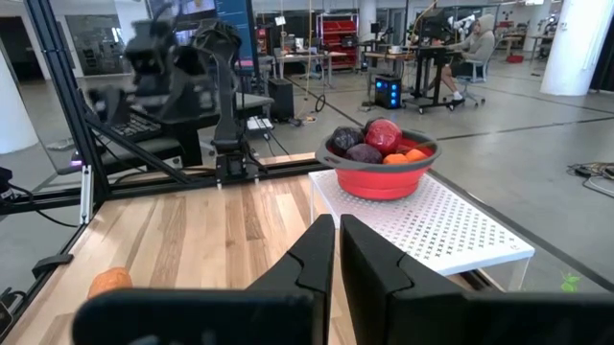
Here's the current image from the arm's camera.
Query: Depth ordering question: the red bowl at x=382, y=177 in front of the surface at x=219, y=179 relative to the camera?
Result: Yes.
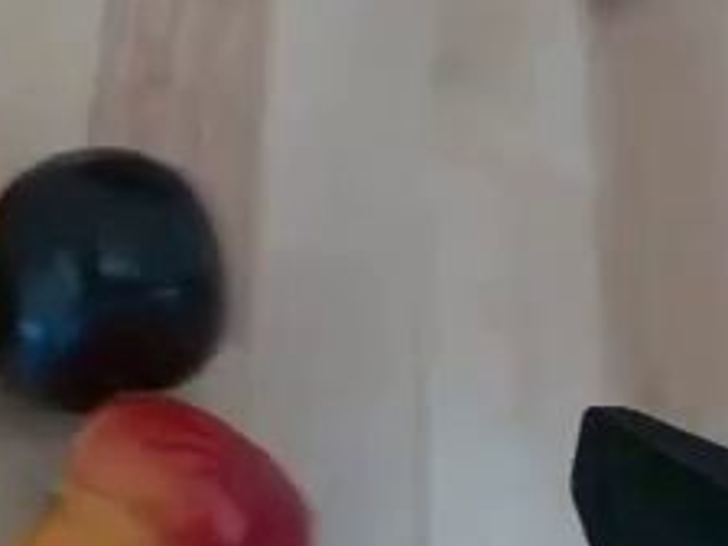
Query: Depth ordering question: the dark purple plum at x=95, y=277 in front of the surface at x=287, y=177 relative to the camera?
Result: Yes.
